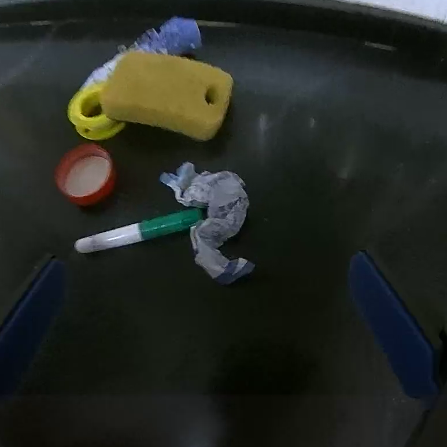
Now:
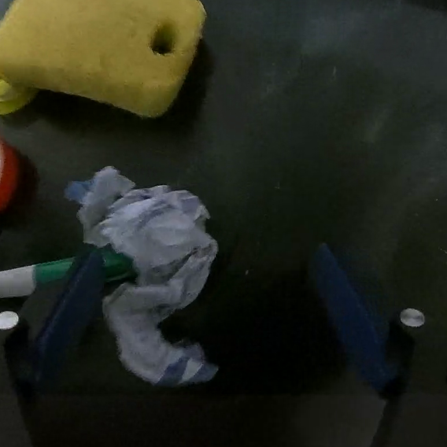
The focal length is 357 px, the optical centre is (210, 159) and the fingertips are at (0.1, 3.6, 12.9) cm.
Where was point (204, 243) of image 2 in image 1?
[244, 195]
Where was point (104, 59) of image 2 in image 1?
[180, 106]
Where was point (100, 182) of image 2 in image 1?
[184, 170]
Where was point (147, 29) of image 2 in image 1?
[202, 89]
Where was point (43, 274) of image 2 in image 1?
[145, 228]
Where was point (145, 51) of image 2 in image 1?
[203, 102]
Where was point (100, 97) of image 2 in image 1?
[174, 128]
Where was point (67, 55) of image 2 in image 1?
[158, 102]
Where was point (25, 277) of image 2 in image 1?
[132, 231]
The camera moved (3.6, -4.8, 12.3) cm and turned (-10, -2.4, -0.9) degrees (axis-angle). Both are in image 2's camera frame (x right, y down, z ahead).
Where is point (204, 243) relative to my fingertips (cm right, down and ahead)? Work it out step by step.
Match in image 1: (244, 195)
Lens distortion: small
Without the rotation = (244, 195) rotated by (10, 2.4, 0.9) degrees = (259, 133)
Shift in y = 133 − 243 = -110 px
Pixels from centre = 133 − 159 = -26 px
Depth = (focal length × move down − pixels from centre × move ahead) ÷ shift = (357 × (-4.8) − (-26) × 12.3) ÷ (-110) = (-1713.6 − (-319.8)) ÷ (-110) = -1393.8 ÷ (-110) = 12.7 cm
Right of the camera = (x − centre x) × depth ÷ focal length = (204 − 210) × 12.7 ÷ 357 = -0.2 cm
Down from the camera = (y − centre y) × depth ÷ focal length = (243 − 159) × 12.7 ÷ 357 = 3.0 cm
Offset = (right, down, depth) − fingertips = (-0.2, 3.0, 12.7) − (0.1, 3.6, 12.9) = (-0.3, -0.6, -0.2) cm
Would closing now pinch that exact spot? yes
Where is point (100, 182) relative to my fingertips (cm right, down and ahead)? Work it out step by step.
Match in image 1: (184, 170)
Lens distortion: small
Without the rotation = (184, 170) rotated by (10, 2.4, 0.9) degrees = (199, 107)
Shift in x = 199 − 100 = 99 px
Pixels from centre = 199 − 210 = -11 px
Depth = (focal length × move right − pixels from centre × move ahead) ÷ shift = (357 × 3.6 − (-11) × 12.3) ÷ 99 = (1285.2 − (-135.3)) ÷ 99 = 1420.5 ÷ 99 = 14.3 cm
Right of the camera ≈ -4.6 cm
Down from the camera ≈ 0.9 cm
Offset = (right, down, depth) − fingertips = (-4.6, 0.9, 14.3) − (0.1, 3.6, 12.9) = (-4.7, -2.7, 1.4) cm
Would closing now pinch that exact spot? no
